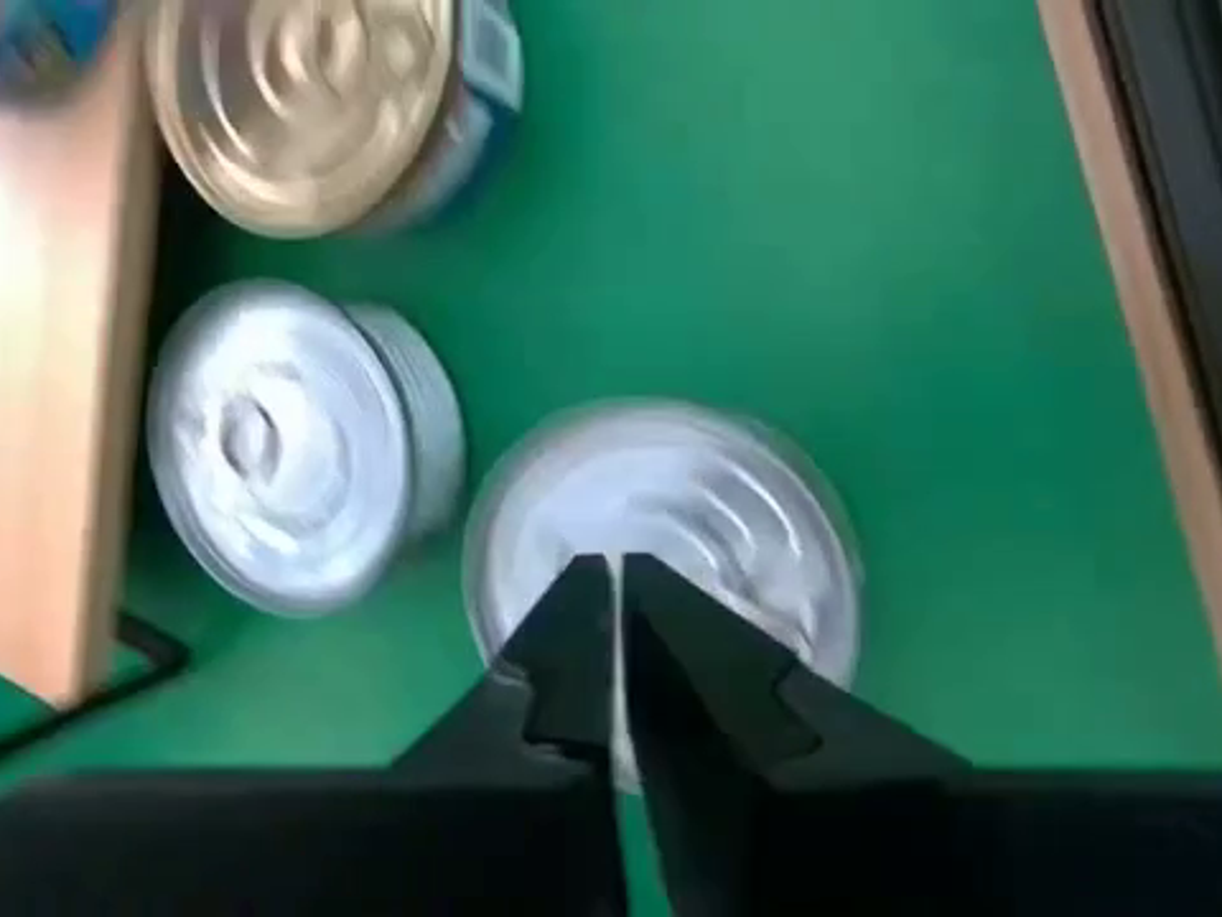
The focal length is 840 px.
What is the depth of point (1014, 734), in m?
0.182
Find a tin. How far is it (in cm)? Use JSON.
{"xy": [301, 411], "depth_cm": 21.8}
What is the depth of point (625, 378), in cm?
20.9
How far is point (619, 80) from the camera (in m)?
0.200
